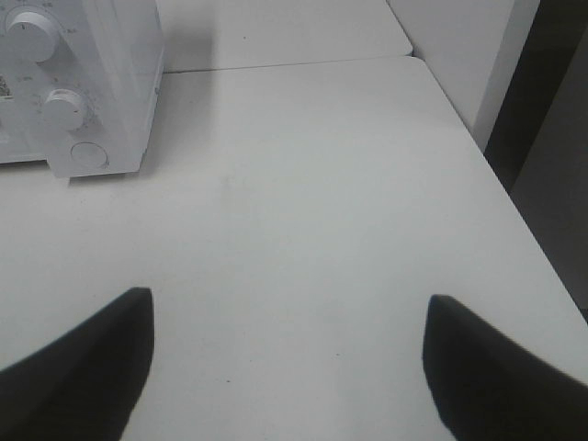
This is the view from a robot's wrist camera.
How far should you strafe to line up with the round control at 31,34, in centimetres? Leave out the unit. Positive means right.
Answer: -21.1
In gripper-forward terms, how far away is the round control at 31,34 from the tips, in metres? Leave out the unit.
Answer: 0.312
